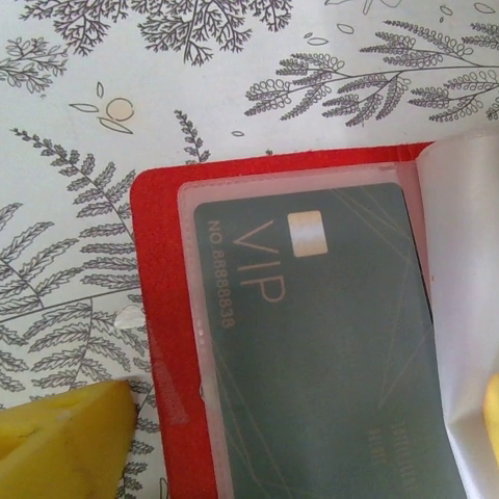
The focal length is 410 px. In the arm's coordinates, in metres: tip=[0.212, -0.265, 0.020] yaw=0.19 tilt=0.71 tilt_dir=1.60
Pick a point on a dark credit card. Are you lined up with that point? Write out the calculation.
Dark credit card: at (318, 311)
Spot straight below the gripper: (307, 398)
Error right in the picture ≈ 0.003 m
Error up in the picture ≈ 0.020 m
Picture right, in the arm's axes = (cos(yaw), sin(yaw)) = (cos(0.19), sin(0.19)) = (0.982, 0.189)
Picture up, in the arm's axes = (-sin(yaw), cos(yaw)) = (-0.189, 0.982)
Move = error right · picture right + error up · picture up = 0.003 · (0.982, 0.189) + 0.020 · (-0.189, 0.982) = (-0.001, 0.020) m
New position = tip + move = (0.212, -0.265) + (-0.001, 0.020) = (0.211, -0.245) m
Distance to move = √((-0.001)² + 0.020²) = 0.02002 m
Lined up (within 0.02 m)? 0.02002 ≥ 0.02, so no
